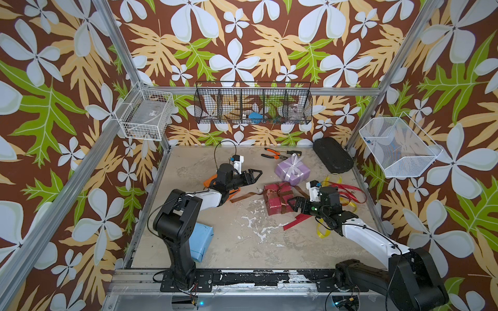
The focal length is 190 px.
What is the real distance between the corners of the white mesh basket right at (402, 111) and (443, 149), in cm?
24.9
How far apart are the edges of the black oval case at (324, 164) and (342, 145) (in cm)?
17.5
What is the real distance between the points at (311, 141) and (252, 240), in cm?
74.6
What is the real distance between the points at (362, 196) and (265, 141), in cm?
64.2
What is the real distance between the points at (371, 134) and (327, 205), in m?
0.62
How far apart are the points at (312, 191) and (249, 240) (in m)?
0.36
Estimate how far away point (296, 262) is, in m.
0.81
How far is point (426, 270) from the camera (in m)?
0.42
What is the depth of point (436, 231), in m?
0.68
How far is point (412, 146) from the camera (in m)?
0.78
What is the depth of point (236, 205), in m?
0.97
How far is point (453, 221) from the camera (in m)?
0.61
